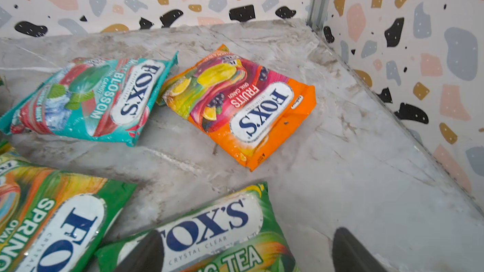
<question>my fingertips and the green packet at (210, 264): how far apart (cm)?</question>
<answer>7.2</answer>
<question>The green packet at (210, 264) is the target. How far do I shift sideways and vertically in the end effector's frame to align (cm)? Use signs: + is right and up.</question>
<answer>-2.3, -6.2</answer>
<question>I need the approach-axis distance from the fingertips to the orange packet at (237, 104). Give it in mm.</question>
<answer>166</answer>
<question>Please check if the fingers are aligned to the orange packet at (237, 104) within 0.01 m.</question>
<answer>no</answer>
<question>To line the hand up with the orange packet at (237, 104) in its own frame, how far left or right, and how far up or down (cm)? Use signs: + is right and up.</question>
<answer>-0.9, -2.1</answer>
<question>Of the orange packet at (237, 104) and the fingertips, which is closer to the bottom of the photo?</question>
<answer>the fingertips</answer>
